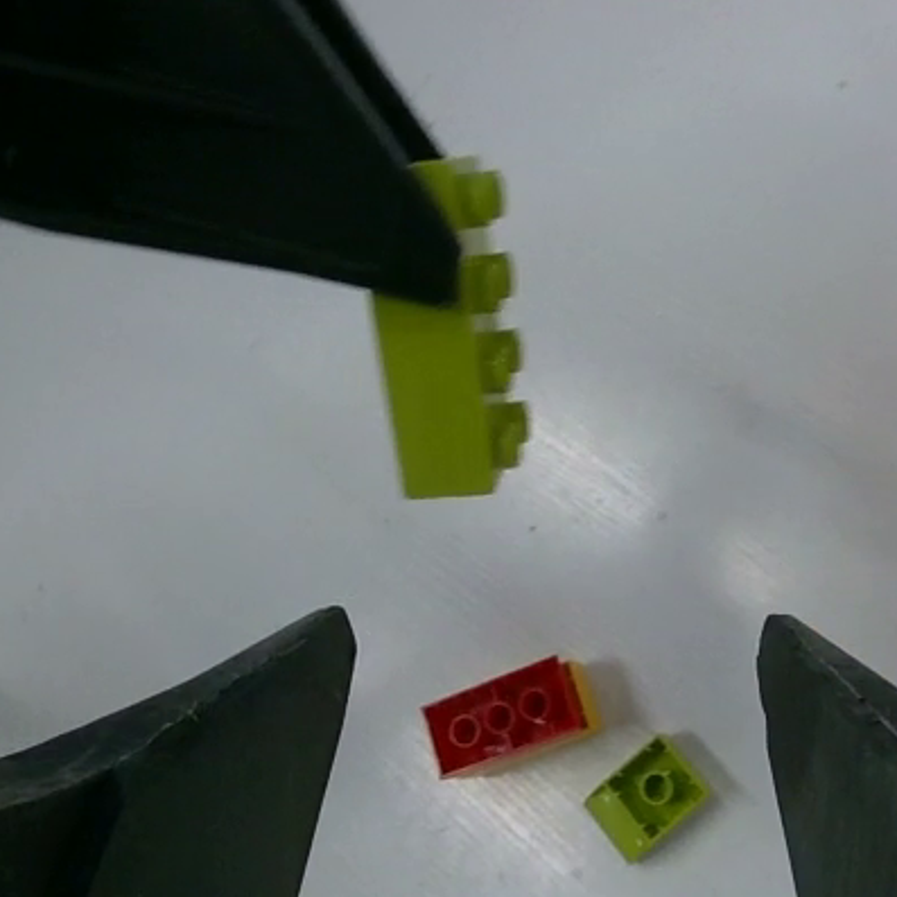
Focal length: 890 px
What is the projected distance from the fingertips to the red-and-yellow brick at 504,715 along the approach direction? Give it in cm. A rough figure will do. 9
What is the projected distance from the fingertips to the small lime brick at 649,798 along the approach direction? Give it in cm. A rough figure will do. 6
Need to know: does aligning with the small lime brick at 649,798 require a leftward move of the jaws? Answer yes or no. No.
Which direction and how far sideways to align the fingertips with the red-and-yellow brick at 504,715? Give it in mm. left by 28
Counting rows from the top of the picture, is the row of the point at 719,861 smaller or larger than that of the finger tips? Larger.
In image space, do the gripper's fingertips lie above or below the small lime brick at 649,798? Above.
